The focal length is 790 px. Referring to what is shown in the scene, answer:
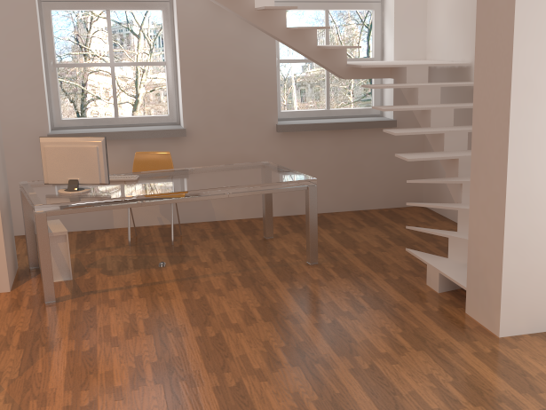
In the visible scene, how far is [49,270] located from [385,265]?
2.70 m

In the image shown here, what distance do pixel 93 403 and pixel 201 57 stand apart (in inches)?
183

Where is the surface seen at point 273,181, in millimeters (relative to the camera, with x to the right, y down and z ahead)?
(11, -192, 6520)

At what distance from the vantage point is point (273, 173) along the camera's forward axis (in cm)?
690

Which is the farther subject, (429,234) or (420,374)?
(429,234)

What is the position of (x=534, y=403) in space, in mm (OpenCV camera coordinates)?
(1392, 1055, 4049)

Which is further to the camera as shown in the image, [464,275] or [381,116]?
[381,116]

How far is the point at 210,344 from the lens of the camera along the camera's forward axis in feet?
16.6

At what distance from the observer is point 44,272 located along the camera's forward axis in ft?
19.4

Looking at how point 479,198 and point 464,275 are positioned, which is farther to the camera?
point 464,275

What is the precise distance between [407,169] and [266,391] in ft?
16.4

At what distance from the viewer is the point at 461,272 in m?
5.78

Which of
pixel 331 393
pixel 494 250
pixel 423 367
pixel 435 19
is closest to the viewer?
pixel 331 393

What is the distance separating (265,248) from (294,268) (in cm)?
74

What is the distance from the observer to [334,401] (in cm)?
418

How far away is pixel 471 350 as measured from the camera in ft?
15.7

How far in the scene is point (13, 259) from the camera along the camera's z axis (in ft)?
22.0

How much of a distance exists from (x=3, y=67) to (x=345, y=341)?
4630 mm

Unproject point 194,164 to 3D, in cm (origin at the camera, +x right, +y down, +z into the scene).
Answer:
(-81, -42, 833)

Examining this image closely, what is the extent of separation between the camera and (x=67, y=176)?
630cm

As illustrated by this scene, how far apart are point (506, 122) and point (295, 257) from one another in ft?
9.01

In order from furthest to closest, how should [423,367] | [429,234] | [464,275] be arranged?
1. [429,234]
2. [464,275]
3. [423,367]

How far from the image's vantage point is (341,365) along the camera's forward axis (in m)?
4.64
